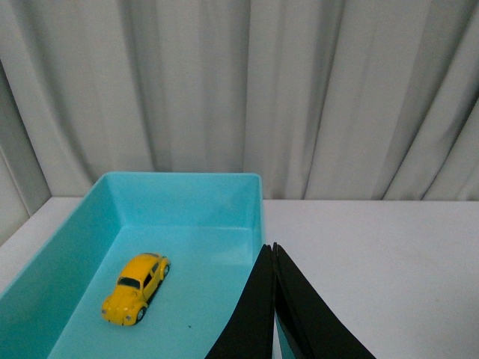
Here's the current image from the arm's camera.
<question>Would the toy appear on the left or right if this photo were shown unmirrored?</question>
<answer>left</answer>
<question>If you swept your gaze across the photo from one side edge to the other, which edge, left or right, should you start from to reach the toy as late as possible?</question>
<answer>right</answer>
